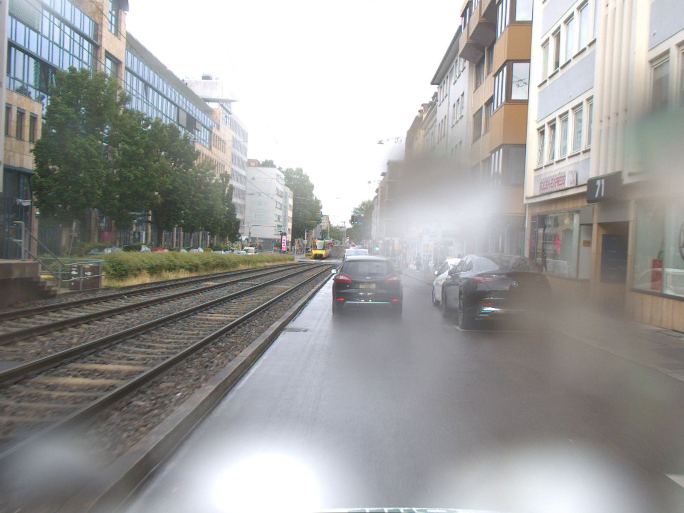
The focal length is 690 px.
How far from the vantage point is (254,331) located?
41.5 ft

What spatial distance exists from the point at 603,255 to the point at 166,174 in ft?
122

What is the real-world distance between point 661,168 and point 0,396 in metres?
13.0

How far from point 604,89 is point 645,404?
1295 cm

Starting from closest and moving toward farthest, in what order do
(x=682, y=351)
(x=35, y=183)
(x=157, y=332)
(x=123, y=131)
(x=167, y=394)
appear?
(x=167, y=394)
(x=682, y=351)
(x=157, y=332)
(x=35, y=183)
(x=123, y=131)

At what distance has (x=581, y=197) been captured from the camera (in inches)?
790

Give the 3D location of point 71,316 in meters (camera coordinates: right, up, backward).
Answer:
(-6.04, -1.28, -15.67)

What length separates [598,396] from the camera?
776 cm

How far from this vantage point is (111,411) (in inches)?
264

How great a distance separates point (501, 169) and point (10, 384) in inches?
870

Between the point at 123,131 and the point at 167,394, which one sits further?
the point at 123,131

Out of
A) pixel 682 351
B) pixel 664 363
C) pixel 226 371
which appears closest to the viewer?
pixel 226 371

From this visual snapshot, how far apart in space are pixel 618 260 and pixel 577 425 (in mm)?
13228

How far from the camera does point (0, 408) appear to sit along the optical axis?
6.85m

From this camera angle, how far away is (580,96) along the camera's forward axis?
20.6 metres

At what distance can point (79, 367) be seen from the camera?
9.04 metres

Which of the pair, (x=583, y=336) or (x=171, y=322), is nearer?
(x=583, y=336)

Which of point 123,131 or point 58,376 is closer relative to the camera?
point 58,376

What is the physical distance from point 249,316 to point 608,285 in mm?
9713

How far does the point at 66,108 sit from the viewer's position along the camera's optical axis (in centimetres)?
3944

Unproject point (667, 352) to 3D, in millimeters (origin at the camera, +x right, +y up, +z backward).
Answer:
(5260, -1489, -11002)

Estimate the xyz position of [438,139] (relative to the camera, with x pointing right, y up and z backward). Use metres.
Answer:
(7.67, 8.90, -54.62)

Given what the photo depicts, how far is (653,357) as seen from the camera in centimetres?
1056
